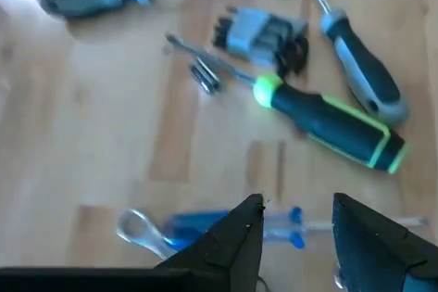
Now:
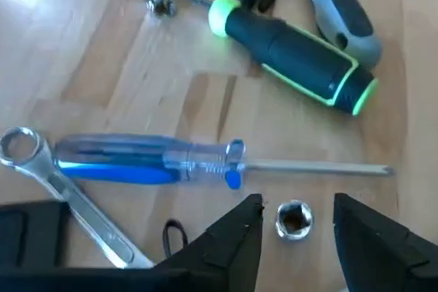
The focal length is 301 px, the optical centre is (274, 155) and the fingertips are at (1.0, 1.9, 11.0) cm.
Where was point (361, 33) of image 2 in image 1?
[389, 99]
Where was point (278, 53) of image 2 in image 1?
[320, 127]
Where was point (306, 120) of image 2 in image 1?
[348, 176]
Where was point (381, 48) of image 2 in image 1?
[408, 110]
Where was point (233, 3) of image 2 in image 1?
[274, 80]
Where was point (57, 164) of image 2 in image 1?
[166, 240]
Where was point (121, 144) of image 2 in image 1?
[209, 221]
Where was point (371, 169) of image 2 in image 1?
[409, 221]
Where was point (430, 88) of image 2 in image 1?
out of view
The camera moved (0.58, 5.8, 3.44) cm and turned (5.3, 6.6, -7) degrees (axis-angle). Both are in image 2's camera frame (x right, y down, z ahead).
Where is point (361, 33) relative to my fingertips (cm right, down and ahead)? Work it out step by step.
Match in image 1: (389, 99)
Lens distortion: small
Corrected for the turn = (389, 99) rotated by (-5.3, -6.6, 7) degrees = (354, 141)
Disparity in y = 141 - 33 = 108 px
Pixels from centre = 141 - 155 = -14 px
Depth = (focal length * move down - pixels from centre * move ahead) / disparity = (301 * 5.8 - (-14) * 3.44) / 108 = (1745.8 - (-48.16)) / 108 = 1793.96 / 108 = 16.6 cm
Right of the camera = (x - centre x) * depth / focal length = (361 - 274) * 16.6 / 301 = 4.8 cm
Down from the camera = (y - centre y) * depth / focal length = (33 - 155) * 16.6 / 301 = -6.7 cm
Offset = (right, down, depth) - fingertips = (4.8, -6.7, 16.6) - (1.0, 1.9, 11.0) = (3.8, -8.6, 5.6) cm
Would the fingertips close on that exact spot? no
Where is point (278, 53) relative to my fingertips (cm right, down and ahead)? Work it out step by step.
Match in image 1: (320, 127)
Lens distortion: small
Corrected for the turn = (320, 127) rotated by (-5.3, -6.6, 7) degrees = (286, 159)
Disparity in y = 159 - 53 = 106 px
Pixels from centre = 159 - 155 = 4 px
Depth = (focal length * move down - pixels from centre * move ahead) / disparity = (301 * 5.8 - 4 * 3.44) / 106 = (1745.8 - 13.76) / 106 = 1732.04 / 106 = 16.3 cm
Right of the camera = (x - centre x) * depth / focal length = (278 - 274) * 16.3 / 301 = 0.2 cm
Down from the camera = (y - centre y) * depth / focal length = (53 - 155) * 16.3 / 301 = -5.5 cm
Offset = (right, down, depth) - fingertips = (0.2, -5.5, 16.3) - (1.0, 1.9, 11.0) = (-0.8, -7.4, 5.3) cm
Would the fingertips close on that exact spot? no
